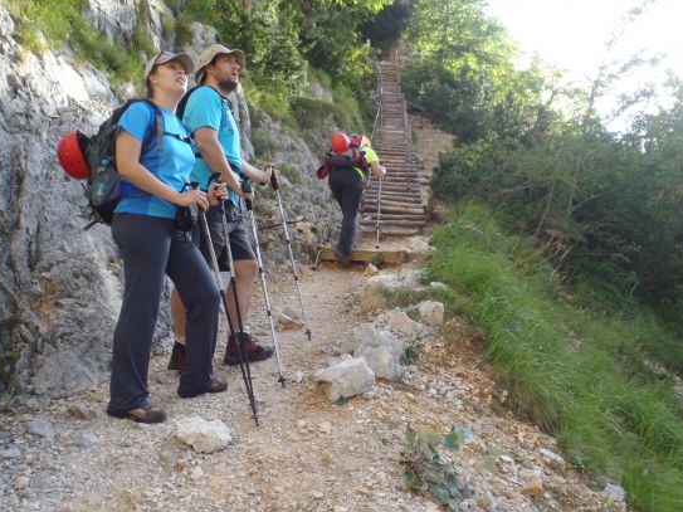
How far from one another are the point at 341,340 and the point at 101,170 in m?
2.87

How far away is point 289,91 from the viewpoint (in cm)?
1379

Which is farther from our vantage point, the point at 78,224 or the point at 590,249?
the point at 590,249

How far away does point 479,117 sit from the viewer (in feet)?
80.2

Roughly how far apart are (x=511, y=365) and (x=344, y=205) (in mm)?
4066

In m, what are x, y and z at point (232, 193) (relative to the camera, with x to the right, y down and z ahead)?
(-0.89, -0.51, 4.29)

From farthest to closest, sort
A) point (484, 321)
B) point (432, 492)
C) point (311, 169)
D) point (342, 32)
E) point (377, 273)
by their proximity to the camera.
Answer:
point (342, 32) > point (311, 169) > point (377, 273) > point (484, 321) > point (432, 492)

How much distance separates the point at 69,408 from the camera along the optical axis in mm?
3505

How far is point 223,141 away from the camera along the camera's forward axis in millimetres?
4274

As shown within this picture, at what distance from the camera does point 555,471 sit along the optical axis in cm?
394

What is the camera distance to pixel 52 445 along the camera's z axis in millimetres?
3107

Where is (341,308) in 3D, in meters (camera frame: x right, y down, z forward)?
(0.00, 0.67, 6.61)

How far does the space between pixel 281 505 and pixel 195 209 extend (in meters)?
1.99

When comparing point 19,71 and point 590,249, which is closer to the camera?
point 19,71

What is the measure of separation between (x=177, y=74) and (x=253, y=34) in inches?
397

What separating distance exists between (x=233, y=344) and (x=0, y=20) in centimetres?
331

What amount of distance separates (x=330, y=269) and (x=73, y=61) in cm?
477

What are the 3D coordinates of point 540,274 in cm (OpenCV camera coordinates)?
(350, 33, 909)

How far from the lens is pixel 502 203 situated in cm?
1248

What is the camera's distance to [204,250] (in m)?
4.36

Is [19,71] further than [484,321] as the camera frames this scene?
No

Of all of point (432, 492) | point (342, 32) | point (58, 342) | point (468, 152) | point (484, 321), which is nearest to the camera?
point (432, 492)

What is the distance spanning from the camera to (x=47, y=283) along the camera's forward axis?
156 inches
